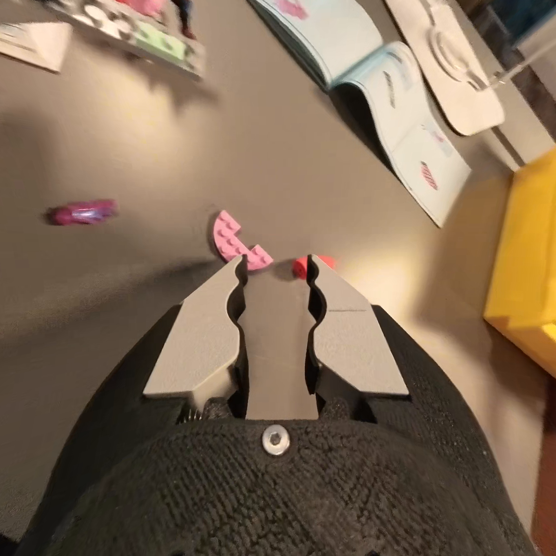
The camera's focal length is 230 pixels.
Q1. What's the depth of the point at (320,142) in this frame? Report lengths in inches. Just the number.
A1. 8.2

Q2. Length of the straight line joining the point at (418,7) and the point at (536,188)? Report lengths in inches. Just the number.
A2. 11.6

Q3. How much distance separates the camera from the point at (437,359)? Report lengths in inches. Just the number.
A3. 8.4

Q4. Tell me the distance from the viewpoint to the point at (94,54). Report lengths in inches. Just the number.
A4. 5.9

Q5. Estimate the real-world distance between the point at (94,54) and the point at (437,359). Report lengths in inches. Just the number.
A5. 13.6

